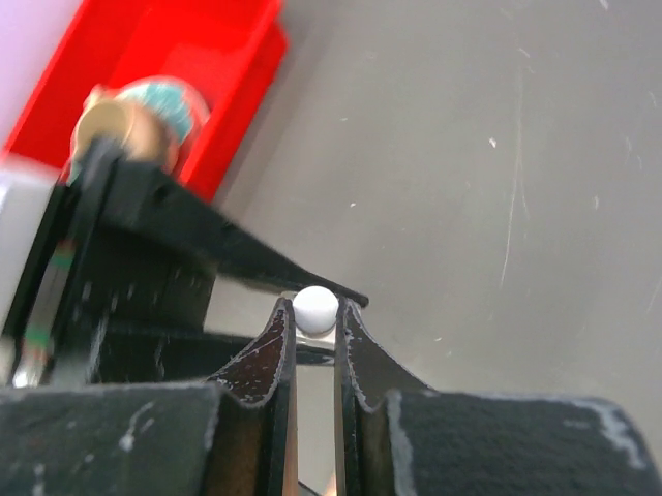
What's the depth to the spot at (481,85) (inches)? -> 17 in
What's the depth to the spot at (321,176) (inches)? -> 19 in
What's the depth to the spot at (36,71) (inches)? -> 22 in
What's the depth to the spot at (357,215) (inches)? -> 18 in
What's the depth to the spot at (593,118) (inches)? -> 16 in
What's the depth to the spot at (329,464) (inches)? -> 2 in
